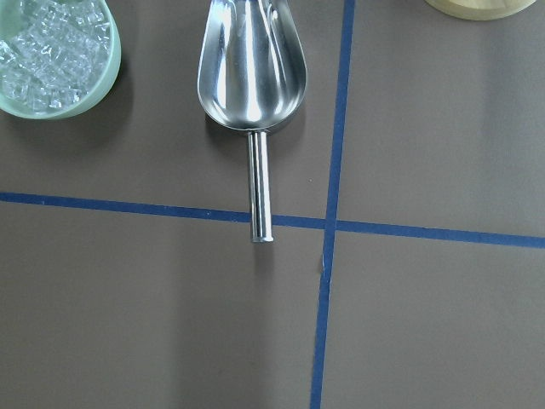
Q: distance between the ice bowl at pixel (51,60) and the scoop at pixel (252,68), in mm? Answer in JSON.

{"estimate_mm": 184}

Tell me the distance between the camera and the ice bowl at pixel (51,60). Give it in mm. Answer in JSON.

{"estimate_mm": 359}

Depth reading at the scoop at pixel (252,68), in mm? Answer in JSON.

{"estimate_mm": 360}

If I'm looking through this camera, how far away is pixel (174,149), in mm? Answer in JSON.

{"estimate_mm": 387}

